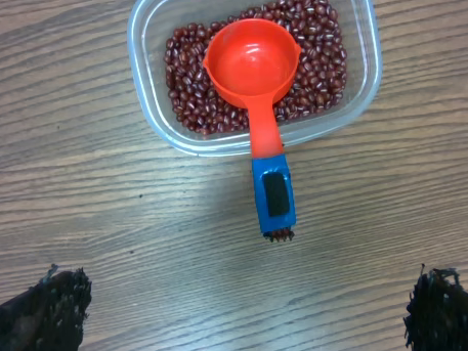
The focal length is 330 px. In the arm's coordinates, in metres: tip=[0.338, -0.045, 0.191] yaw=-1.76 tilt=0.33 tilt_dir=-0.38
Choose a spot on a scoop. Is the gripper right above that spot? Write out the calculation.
Scoop: pixel (254, 50)
Going straight down, the gripper lands at: (239, 184)
Error right in the image ≈ 0.010 m
Error up in the image ≈ 0.108 m
Image right, in the arm's axes = (cos(yaw), sin(yaw)) = (cos(-1.76), sin(-1.76)) = (-0.188, -0.982)
Image up, in the arm's axes = (-sin(yaw), cos(yaw)) = (0.982, -0.188)
Move = error right · image right + error up · image up = 0.010 · (-0.188, -0.982) + 0.108 · (0.982, -0.188) = (0.104, -0.030) m
Target = tip + move = (0.338, -0.045) + (0.104, -0.030) = (0.442, -0.075) m
Length of the move = √(0.104² + (-0.030)²) = 0.108 m
Lined up (within 0.02 m)? 0.108 ≥ 0.02, so no
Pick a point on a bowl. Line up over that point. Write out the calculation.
Bowl: pixel (170, 6)
Going straight down, the gripper lands at: (239, 184)
Error right in the image ≈ -0.048 m
Error up in the image ≈ 0.128 m
Image right, in the arm's axes = (cos(yaw), sin(yaw)) = (cos(-1.76), sin(-1.76)) = (-0.188, -0.982)
Image up, in the arm's axes = (-sin(yaw), cos(yaw)) = (0.982, -0.188)
Move = error right · image right + error up · image up = -0.048 · (-0.188, -0.982) + 0.128 · (0.982, -0.188) = (0.135, 0.023) m
Target = tip + move = (0.338, -0.045) + (0.135, 0.023) = (0.473, -0.022) m
Length of the move = √(0.135² + 0.023²) = 0.137 m
Lined up to begin with (within 0.02 m)? 0.137 ≥ 0.02, so no
